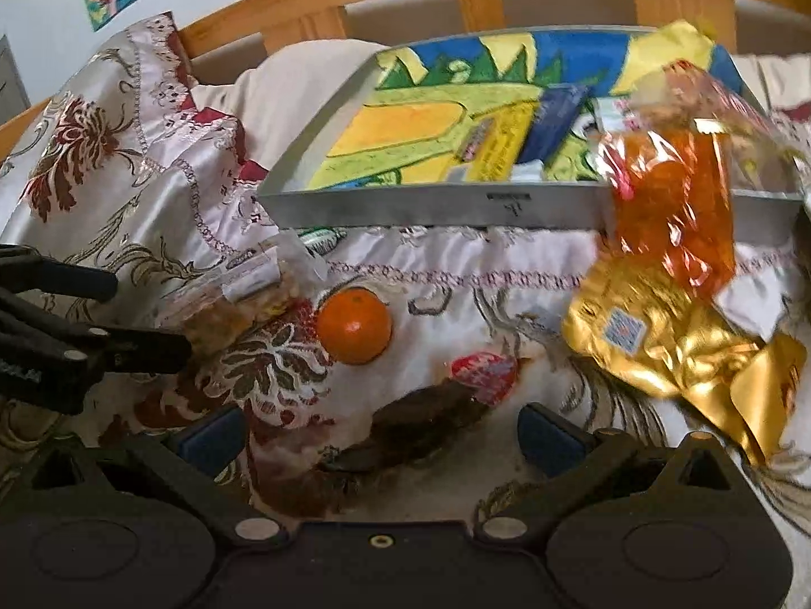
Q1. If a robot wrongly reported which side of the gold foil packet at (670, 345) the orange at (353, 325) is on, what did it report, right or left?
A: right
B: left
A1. A

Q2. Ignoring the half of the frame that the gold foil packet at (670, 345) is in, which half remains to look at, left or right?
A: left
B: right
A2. A

